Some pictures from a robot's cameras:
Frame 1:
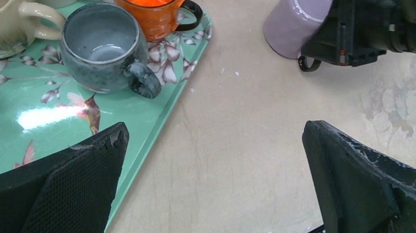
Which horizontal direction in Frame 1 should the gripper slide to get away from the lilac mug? left
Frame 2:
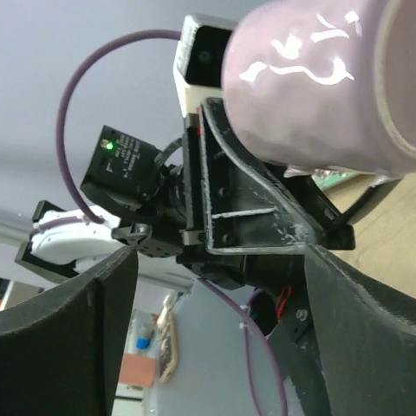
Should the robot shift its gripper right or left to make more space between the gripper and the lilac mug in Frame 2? left
